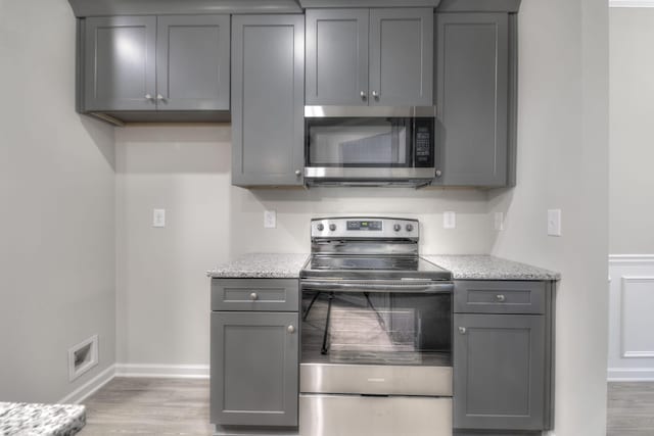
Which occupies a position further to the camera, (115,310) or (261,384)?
(115,310)

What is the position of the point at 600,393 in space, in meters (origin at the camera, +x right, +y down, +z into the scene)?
(1.20, 0.77, 1.47)

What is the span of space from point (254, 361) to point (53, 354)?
1.18 meters

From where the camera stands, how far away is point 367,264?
190 centimetres

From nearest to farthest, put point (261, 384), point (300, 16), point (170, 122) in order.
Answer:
point (261, 384) → point (300, 16) → point (170, 122)

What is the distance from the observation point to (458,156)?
2.00 m

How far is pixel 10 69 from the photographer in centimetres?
163

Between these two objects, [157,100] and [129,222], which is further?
[129,222]

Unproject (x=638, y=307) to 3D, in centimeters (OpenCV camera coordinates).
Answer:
(216, 63, 232)

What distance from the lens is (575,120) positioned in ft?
4.99

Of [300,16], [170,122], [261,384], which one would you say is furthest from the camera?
[170,122]

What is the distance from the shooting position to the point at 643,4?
230cm

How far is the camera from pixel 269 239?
2.40 metres

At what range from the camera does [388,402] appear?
1.68 meters

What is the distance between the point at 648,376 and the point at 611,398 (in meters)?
0.48

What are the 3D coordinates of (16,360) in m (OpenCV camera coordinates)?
(-1.53, 0.71, 1.64)

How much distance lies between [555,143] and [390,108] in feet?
2.78

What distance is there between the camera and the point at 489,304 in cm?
165

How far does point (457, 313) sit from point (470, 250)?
2.74ft

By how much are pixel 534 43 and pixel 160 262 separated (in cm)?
274

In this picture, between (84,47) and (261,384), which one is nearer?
(261,384)

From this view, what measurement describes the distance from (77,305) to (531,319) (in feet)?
8.43

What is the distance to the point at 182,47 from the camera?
200 centimetres
